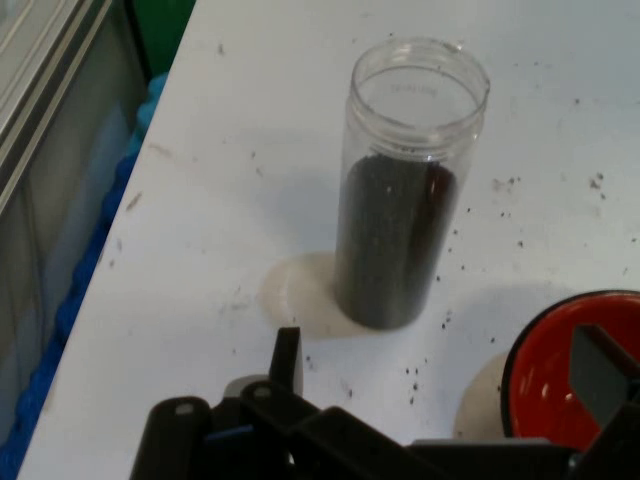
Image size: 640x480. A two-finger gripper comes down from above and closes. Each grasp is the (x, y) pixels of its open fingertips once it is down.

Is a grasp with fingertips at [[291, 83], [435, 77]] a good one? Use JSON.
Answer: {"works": false, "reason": "slips"}

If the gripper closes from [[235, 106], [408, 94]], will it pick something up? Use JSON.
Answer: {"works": false, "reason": "finger_hits_object"}

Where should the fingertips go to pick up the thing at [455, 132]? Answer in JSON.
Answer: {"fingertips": [[325, 123], [496, 151]]}

